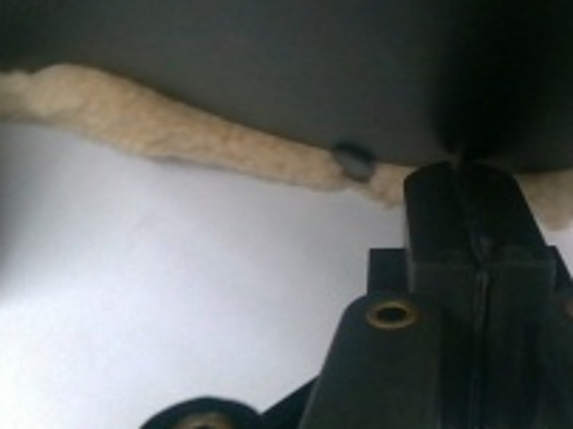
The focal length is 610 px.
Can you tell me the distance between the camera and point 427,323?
71mm

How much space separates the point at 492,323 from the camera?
76 mm

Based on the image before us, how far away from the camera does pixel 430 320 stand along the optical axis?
0.235 ft

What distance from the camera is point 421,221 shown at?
3.42 inches

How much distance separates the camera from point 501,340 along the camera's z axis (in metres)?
0.08

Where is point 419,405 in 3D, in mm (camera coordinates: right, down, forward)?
(13, 18, 59)

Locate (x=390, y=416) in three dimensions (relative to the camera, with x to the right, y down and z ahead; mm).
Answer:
(10, 19, 58)

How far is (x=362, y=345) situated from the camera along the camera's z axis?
0.227ft

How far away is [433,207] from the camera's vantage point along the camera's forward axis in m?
0.09

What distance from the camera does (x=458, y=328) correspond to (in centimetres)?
7.8

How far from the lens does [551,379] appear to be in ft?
0.22
